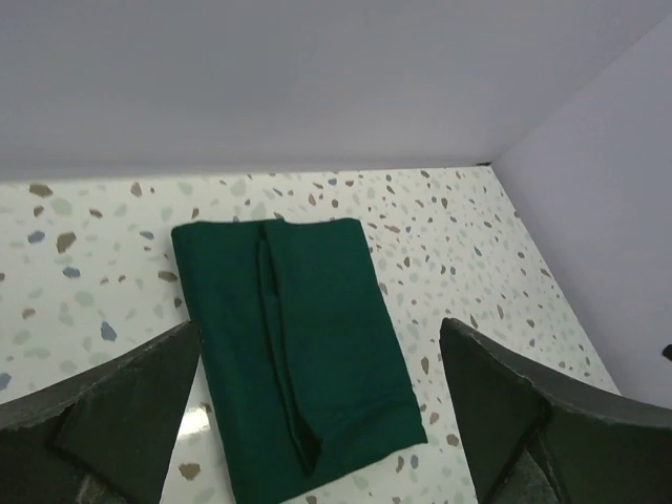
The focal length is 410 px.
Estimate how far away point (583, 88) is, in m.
0.770
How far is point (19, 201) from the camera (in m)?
0.424
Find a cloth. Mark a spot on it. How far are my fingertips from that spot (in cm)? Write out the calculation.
Where the fingertips would meet: at (320, 323), depth ≈ 14.8 cm
Cloth: at (313, 399), depth ≈ 44.8 cm
Forward = object depth - fingertip depth = 44.8 - 14.8 = 30.0 cm
Right of the fingertips ≈ -2.4 cm
Down from the fingertips ≈ 13.3 cm
Total distance = √(forward² + right² + down²) = √(30.0² + (-2.4)² + 13.3²) = 32.9 cm
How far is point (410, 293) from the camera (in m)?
0.626
